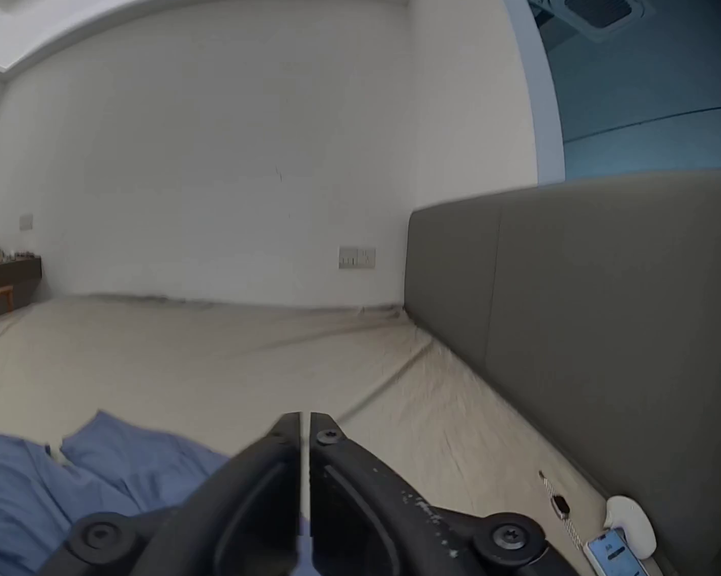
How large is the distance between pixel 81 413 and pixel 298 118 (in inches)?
56.86

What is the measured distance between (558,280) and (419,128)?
3.843ft

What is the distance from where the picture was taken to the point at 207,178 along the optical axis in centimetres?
121.6

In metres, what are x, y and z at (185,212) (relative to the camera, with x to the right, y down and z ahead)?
(-0.856, -0.386, 1.221)

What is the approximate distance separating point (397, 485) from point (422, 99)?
1.602 meters

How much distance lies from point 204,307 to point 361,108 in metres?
1.254

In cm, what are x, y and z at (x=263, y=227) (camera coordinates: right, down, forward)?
(-45.8, -29.4, 131.1)

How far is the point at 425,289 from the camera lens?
1.170m

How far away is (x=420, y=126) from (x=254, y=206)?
931 millimetres

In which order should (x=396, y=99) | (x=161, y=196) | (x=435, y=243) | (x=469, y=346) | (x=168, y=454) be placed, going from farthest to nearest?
(x=396, y=99) → (x=161, y=196) → (x=435, y=243) → (x=469, y=346) → (x=168, y=454)

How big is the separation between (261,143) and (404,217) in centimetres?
79.9

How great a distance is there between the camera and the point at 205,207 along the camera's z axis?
1239 mm

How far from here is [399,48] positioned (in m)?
1.265

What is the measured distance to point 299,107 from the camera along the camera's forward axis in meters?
1.239

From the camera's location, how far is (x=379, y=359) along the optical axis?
853 millimetres

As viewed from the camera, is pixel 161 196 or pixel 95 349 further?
pixel 161 196

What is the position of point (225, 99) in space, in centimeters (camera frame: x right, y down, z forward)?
(-65.0, -97.5, 115.9)

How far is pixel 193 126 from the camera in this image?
3.775 ft

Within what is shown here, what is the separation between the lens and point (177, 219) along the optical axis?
1219 millimetres

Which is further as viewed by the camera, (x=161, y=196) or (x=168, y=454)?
(x=161, y=196)

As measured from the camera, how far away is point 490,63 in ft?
2.261

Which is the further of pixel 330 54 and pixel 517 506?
pixel 330 54

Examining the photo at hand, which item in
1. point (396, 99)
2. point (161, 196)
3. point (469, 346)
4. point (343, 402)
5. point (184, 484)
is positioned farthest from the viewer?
point (396, 99)
